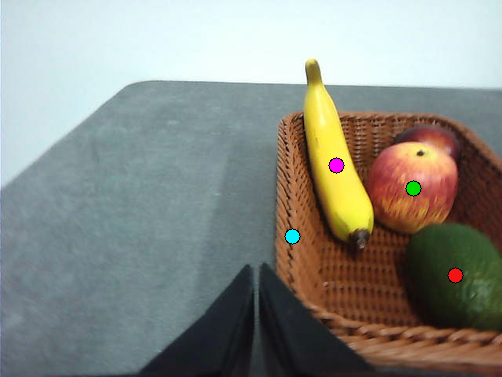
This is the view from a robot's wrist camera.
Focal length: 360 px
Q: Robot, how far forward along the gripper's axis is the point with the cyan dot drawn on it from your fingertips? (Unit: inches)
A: 3.8
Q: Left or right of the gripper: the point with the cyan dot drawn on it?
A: right
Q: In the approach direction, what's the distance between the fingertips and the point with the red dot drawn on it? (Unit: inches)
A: 2.9
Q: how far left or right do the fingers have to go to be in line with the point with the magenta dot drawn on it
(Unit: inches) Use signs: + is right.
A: 2.8
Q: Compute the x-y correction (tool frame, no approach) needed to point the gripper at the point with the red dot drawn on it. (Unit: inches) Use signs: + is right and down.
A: [4.5, 2.0]
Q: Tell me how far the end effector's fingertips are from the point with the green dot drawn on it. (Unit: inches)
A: 7.8
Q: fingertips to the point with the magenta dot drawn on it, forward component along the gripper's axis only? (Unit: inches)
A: 8.0
